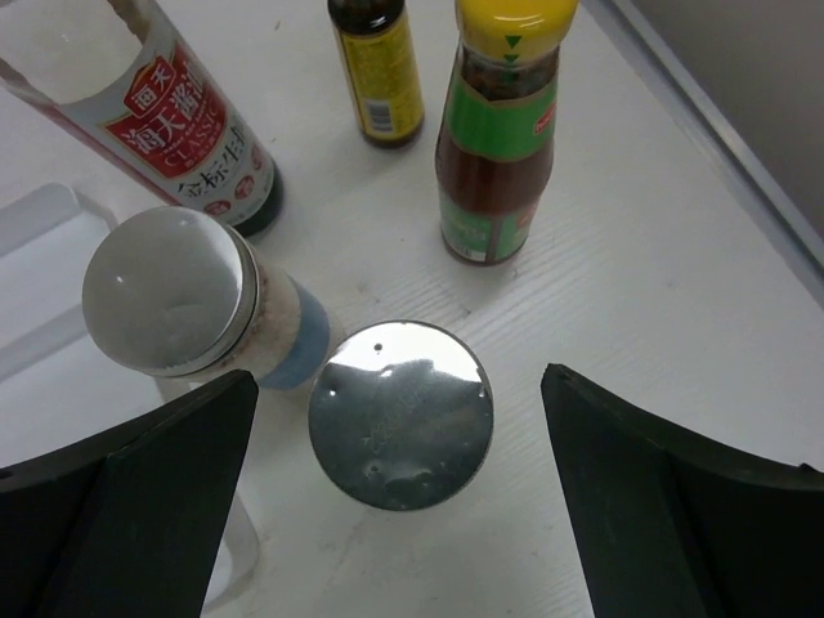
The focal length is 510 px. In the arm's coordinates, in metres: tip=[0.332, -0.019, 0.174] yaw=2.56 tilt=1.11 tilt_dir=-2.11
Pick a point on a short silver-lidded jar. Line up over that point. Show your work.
Short silver-lidded jar: at (402, 395)
Going straight down, the gripper lands at: (399, 380)
Gap right in the picture: about 0.001 m
Gap up in the picture: about -0.004 m
Picture right, in the arm's axes = (cos(yaw), sin(yaw)) = (cos(2.56), sin(2.56)) = (-0.836, 0.549)
Picture up, in the arm's axes = (-sin(yaw), cos(yaw)) = (-0.549, -0.836)
Move = gap right * picture right + gap up * picture up = 0.001 * (-0.836, 0.549) + (-0.004) * (-0.549, -0.836) = (0.001, 0.004) m
Goal = tip + move = (0.332, -0.019) + (0.001, 0.004) = (0.333, -0.015) m
Length of the move = sqrt(0.001^2 + 0.004^2) = 0.004 m
Lined up before moving (within 0.02 m)? 0.004 < 0.02, so yes
